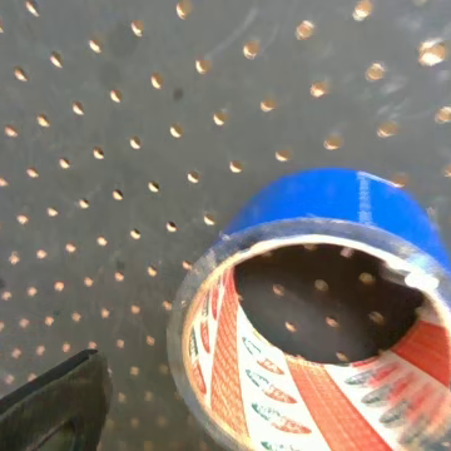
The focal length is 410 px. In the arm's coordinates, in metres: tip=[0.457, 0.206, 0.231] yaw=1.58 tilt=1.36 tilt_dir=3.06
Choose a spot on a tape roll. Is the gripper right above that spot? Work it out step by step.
Tape roll: at (336, 214)
Going straight down, the gripper lands at: (223, 426)
Error right in the picture ~ 0.003 m
Error up in the picture ~ 0.026 m
Picture right, in the arm's axes = (cos(yaw), sin(yaw)) = (cos(1.58), sin(1.58)) = (-0.009, 1.000)
Picture up, in the arm's axes = (-sin(yaw), cos(yaw)) = (-1.000, -0.009)
Move = error right * picture right + error up * picture up = 0.003 * (-0.009, 1.000) + 0.026 * (-1.000, -0.009) = (-0.026, 0.003) m
New position = tip + move = (0.457, 0.206) + (-0.026, 0.003) = (0.431, 0.209) m
Length of the move = sqrt((-0.026)**2 + 0.003**2) = 0.026 m
Lined up (within 0.02 m)? 0.026 >= 0.02, so no
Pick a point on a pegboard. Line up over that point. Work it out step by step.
Pegboard: at (72, 125)
Going straight down, the gripper lands at: (223, 426)
Error right in the picture ~ -0.082 m
Error up in the picture ~ 0.092 m
Picture right, in the arm's axes = (cos(yaw), sin(yaw)) = (cos(1.58), sin(1.58)) = (-0.009, 1.000)
Picture up, in the arm's axes = (-sin(yaw), cos(yaw)) = (-1.000, -0.009)
Move = error right * picture right + error up * picture up = -0.082 * (-0.009, 1.000) + 0.092 * (-1.000, -0.009) = (-0.091, -0.083) m
New position = tip + move = (0.457, 0.206) + (-0.091, -0.083) = (0.366, 0.123) m
Length of the move = sqrt((-0.091)**2 + (-0.083)**2) = 0.123 m
Lined up to begin with (within 0.02 m)? 0.123 >= 0.02, so no
